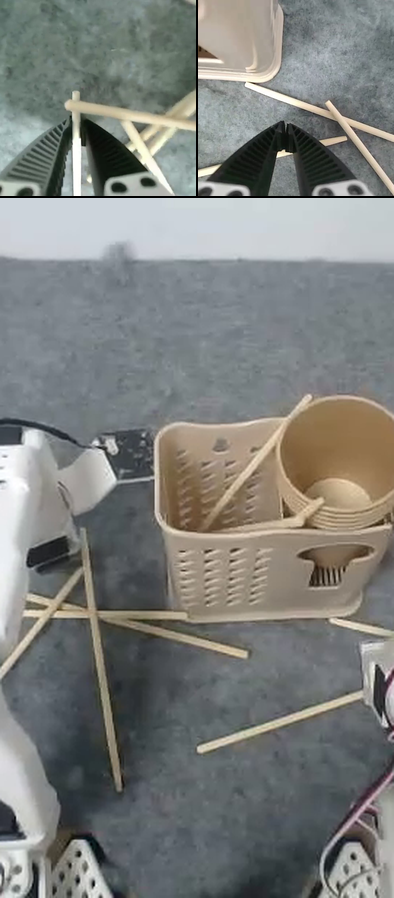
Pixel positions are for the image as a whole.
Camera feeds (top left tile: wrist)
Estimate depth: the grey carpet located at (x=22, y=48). 8.7 centimeters
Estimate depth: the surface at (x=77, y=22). 8.6 centimeters
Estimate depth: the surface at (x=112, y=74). 10.0 centimeters
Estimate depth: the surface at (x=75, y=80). 9.9 centimeters
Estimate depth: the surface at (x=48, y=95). 10.2 centimeters
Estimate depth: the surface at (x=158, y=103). 11.3 centimeters
